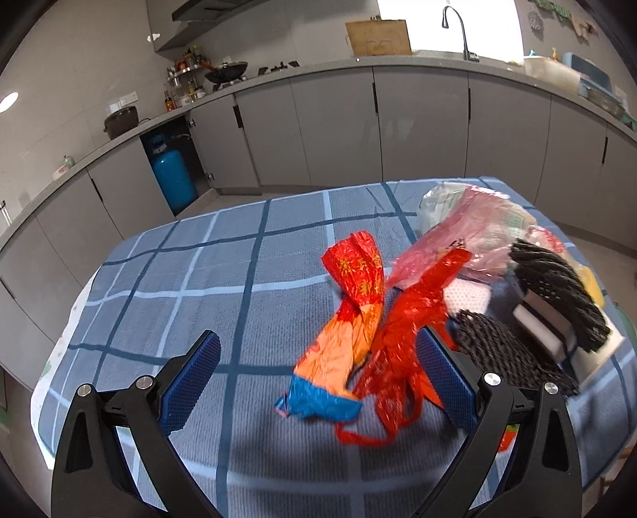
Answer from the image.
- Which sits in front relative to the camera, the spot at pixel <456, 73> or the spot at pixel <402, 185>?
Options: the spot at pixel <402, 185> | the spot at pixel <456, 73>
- the spot at pixel <402, 185>
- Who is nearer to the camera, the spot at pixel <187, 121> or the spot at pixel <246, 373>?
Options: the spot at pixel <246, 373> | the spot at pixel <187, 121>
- the spot at pixel <246, 373>
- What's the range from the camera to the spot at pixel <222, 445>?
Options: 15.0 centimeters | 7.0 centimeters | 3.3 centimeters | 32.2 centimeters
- 15.0 centimeters
